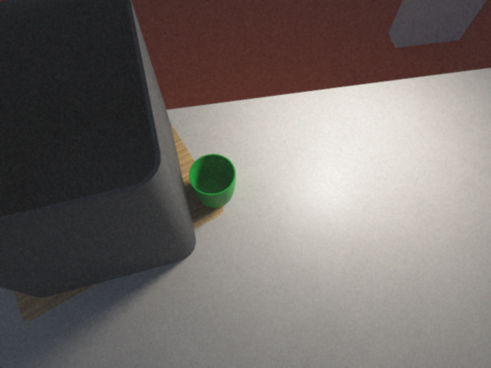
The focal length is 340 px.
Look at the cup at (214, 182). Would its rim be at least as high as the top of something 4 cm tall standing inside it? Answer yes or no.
Yes.
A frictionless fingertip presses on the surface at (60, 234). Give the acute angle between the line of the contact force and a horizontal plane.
Roughly 0°.
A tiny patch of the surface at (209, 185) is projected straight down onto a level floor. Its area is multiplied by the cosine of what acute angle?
Roughly 0°.
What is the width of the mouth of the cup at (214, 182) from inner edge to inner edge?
Roughly 8 cm.
